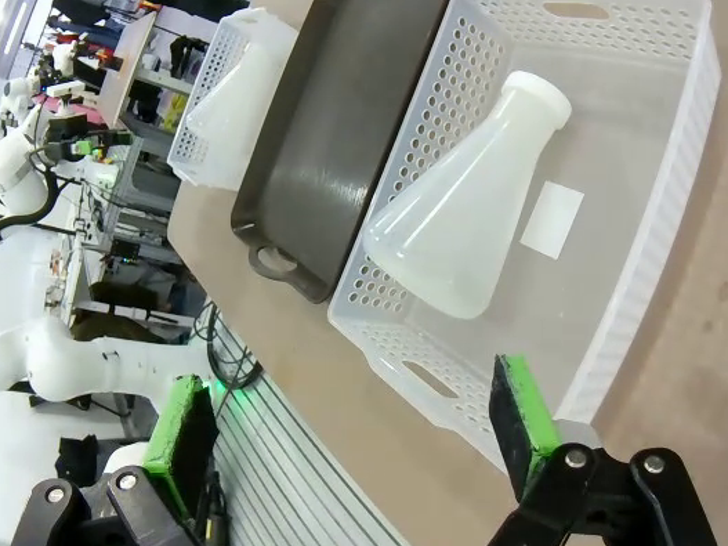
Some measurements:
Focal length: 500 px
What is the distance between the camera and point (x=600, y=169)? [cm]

32.0

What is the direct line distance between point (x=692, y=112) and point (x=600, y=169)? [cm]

10.5

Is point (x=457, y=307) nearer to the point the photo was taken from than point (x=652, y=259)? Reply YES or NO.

NO.

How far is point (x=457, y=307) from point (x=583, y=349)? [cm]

9.0

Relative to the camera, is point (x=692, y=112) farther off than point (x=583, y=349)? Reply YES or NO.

NO.

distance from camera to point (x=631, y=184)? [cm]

30.0

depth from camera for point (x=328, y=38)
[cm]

63.7

